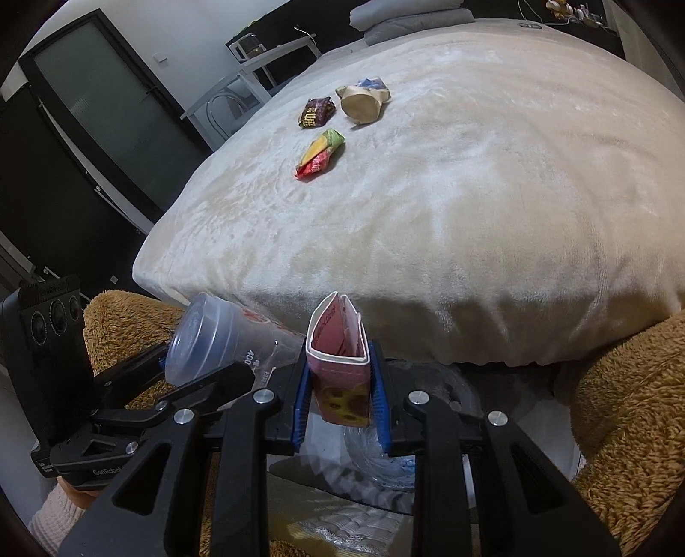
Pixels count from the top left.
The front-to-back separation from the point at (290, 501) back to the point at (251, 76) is 0.63 meters.
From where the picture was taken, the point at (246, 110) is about 1.49 meters away.
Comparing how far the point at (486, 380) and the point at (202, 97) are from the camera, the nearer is the point at (486, 380).
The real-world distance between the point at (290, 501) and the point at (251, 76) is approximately 1.54 meters.
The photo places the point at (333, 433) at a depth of 0.59 meters.
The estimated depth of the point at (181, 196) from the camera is 0.56 meters.
